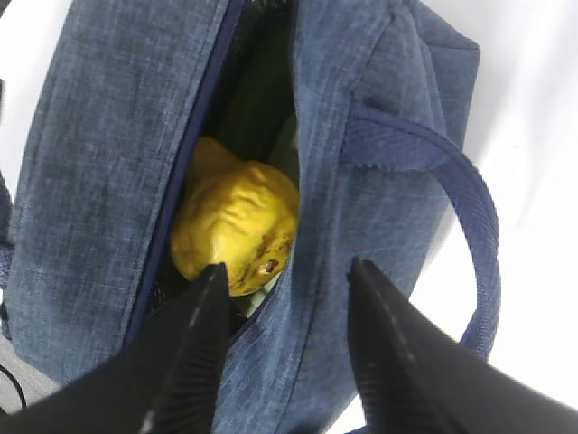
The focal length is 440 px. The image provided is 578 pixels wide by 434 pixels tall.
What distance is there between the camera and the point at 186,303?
9.4 cm

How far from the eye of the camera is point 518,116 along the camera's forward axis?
0.260 metres

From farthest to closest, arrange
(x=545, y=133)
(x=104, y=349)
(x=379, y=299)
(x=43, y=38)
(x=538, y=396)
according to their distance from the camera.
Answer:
(x=43, y=38) → (x=545, y=133) → (x=104, y=349) → (x=379, y=299) → (x=538, y=396)

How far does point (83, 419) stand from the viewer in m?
0.058

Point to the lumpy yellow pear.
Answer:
[237,229]

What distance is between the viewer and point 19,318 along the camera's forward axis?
6.96 inches

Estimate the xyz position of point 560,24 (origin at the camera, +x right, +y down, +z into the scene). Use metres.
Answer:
(0.150, -0.098, 0.249)

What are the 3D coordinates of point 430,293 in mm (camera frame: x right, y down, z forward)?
(90, 60, 289)

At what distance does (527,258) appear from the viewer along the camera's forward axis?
263mm

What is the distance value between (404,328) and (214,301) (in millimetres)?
42

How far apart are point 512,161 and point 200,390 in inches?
9.35

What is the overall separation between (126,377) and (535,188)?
25.5cm

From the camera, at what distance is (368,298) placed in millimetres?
97

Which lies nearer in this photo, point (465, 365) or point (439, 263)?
point (465, 365)

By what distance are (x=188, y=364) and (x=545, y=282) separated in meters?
0.247

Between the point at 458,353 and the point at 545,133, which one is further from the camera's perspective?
the point at 545,133

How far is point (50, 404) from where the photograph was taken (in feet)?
0.203

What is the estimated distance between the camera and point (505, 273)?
26.9 cm
